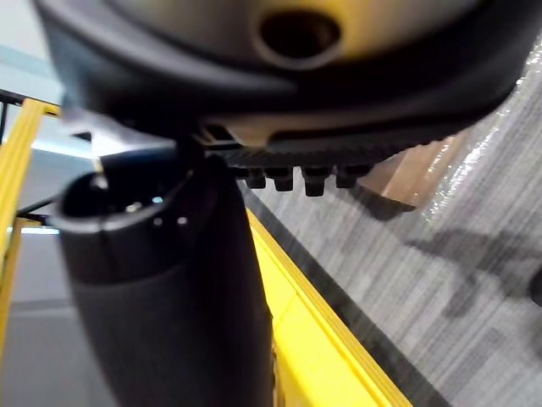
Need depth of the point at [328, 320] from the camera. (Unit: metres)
0.51 metres
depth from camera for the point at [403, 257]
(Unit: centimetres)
64 centimetres
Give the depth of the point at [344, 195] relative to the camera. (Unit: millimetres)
776 millimetres
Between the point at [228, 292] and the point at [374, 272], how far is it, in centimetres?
71 centimetres
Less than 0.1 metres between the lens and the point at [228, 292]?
yes
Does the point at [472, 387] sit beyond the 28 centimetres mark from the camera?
yes
